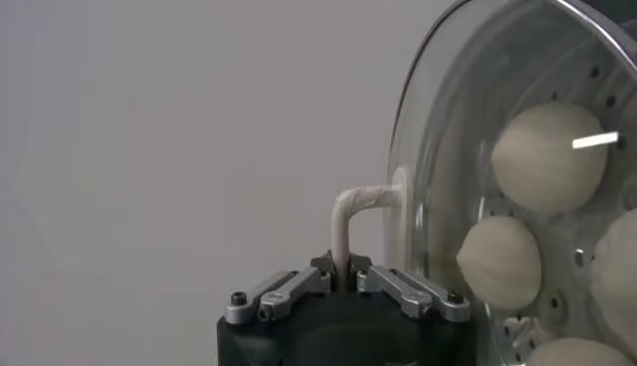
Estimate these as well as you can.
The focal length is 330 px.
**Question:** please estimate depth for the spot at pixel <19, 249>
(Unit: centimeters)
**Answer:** 47.1

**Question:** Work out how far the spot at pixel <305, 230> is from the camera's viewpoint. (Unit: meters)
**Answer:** 0.511

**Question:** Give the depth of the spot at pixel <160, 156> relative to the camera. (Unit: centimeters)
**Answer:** 50.7

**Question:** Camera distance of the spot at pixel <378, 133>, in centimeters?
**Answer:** 54.1

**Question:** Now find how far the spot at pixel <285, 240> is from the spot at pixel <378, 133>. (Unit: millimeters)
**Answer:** 230

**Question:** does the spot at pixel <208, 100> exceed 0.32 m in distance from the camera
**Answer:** Yes.

